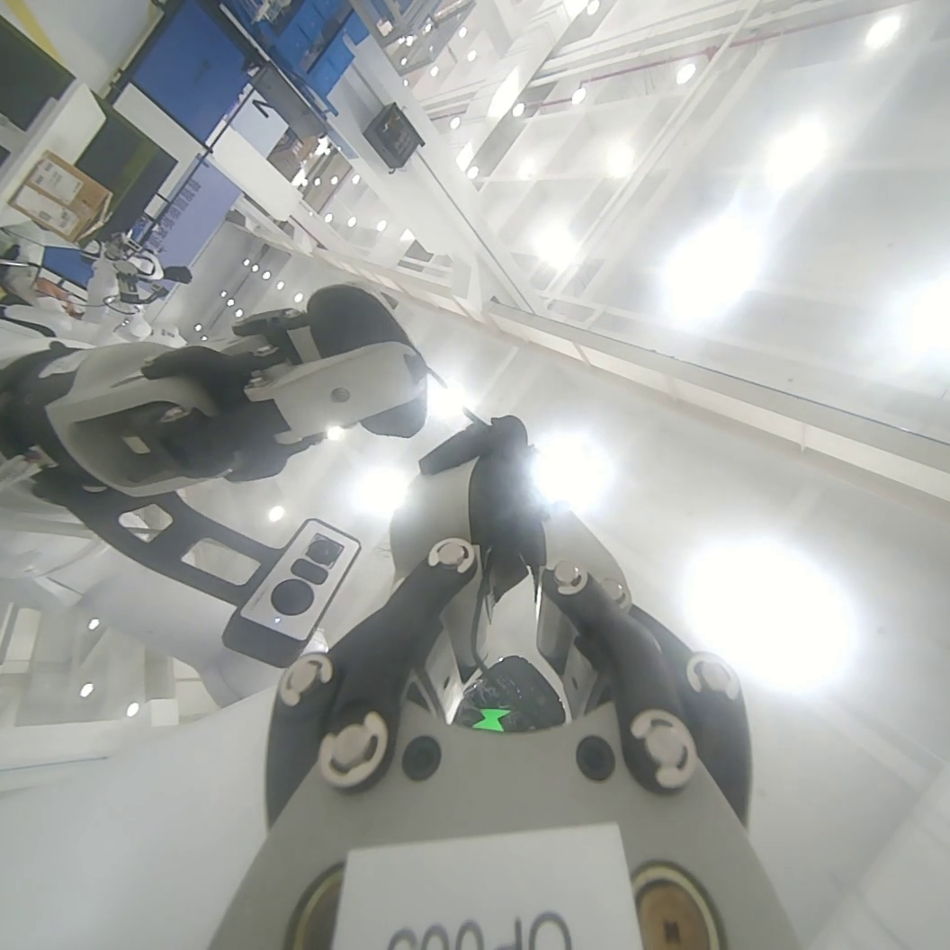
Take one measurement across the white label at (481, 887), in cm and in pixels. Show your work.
Physical size ≈ 3.7 cm
Opposite edges: (344, 887), (630, 887)
Size in the image = 630 - 344 = 286 px
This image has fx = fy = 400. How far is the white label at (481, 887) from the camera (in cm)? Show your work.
Depth = focal length * physical size / size in the image = 400 * 3.7 / 286 = 5.2 cm
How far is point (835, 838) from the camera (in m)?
1.78
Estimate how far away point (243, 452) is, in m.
0.15
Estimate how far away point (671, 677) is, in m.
0.08
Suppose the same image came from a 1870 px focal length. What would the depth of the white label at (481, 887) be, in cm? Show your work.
Depth = focal length * physical size / size in the image = 1870 * 3.7 / 286 = 24.2 cm
